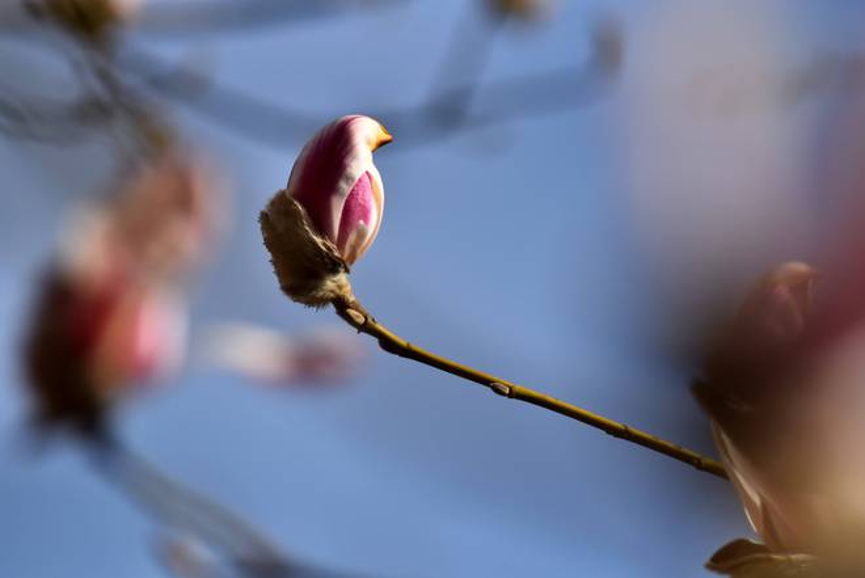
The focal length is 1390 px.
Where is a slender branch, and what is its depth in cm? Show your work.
Location: (518, 392)
Edges: (337, 313), (726, 475)
Span in pixels = sqrt((726 - 337)**2 + (475 - 313)**2) = 421 px
Physical span ~ 10.8 cm
Depth = focal length * physical span / span in pixels = 1390 * 10.8 / 421 = 35.7 cm
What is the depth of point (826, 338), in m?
0.285
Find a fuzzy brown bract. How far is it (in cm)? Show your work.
Location: (302, 254)
Edges: (270, 199), (330, 302)
Span in pixels = sqrt((330 - 270)**2 + (302 - 199)**2) = 119 px
Physical span ~ 3.2 cm
Depth = focal length * physical span / span in pixels = 1390 * 3.2 / 119 = 37.4 cm
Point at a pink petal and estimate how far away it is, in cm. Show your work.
Location: (357, 219)
Edges: (349, 262), (367, 172)
Span in pixels = sqrt((367 - 349)**2 + (262 - 172)**2) = 92 px
Physical span ~ 2.6 cm
Depth = focal length * physical span / span in pixels = 1390 * 2.6 / 92 = 39.3 cm
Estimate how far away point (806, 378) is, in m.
0.289
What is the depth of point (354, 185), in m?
0.385
